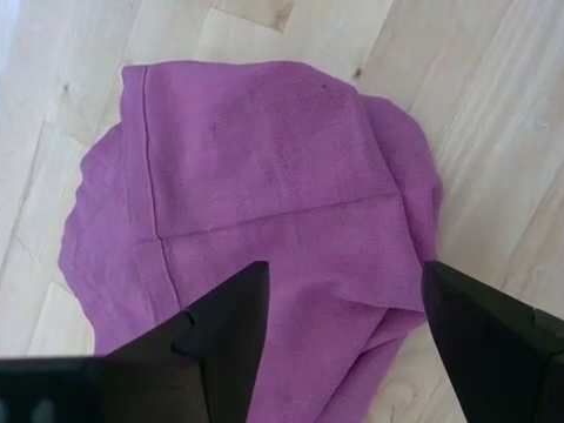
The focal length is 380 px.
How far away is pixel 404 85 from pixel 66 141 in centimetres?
21.3

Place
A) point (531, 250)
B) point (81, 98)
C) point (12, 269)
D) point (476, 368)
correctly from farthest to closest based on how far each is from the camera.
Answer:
point (12, 269), point (81, 98), point (531, 250), point (476, 368)

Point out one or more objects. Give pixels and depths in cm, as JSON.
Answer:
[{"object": "purple cloth", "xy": [253, 176], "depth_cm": 16.6}]

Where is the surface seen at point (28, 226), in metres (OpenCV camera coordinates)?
(-0.172, 0.010, 0.274)

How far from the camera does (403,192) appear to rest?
0.494ft

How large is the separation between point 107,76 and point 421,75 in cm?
18.5

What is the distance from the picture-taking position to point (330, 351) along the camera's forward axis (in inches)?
6.42

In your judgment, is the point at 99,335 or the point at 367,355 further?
the point at 99,335

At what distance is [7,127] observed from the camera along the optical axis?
279 millimetres

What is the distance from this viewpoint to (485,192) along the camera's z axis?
0.156 m

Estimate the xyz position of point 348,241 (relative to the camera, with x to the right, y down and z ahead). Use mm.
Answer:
(28, 13, 158)

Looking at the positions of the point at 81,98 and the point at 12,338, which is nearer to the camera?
the point at 81,98

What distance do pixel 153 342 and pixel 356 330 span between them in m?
0.114

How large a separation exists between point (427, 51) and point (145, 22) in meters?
0.162

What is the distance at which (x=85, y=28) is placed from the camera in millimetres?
247

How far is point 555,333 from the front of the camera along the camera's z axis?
6.0 cm

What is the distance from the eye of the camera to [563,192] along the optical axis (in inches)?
5.69

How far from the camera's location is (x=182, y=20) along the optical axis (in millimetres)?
218
